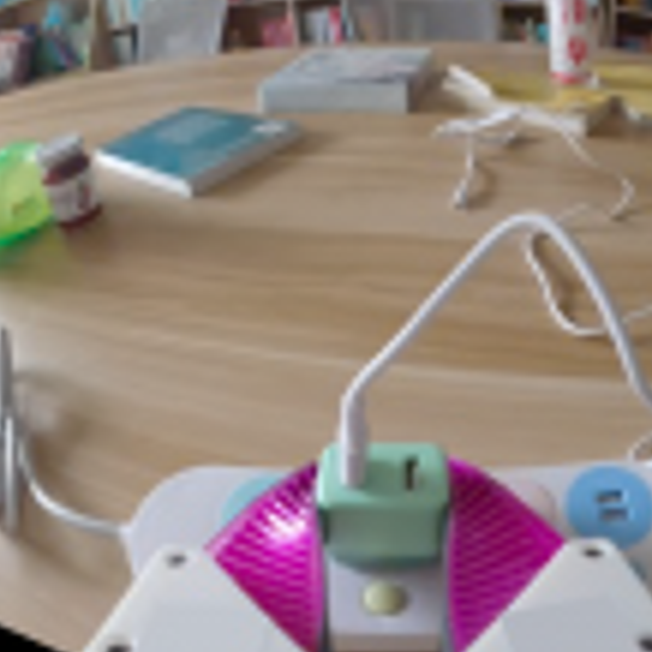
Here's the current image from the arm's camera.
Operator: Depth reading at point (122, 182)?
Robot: 57.8 centimetres
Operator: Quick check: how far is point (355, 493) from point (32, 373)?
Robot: 30.7 centimetres
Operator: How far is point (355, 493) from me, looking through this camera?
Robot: 12.7 centimetres
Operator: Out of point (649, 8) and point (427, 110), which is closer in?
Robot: Point (427, 110)
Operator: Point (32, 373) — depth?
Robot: 33.9 centimetres
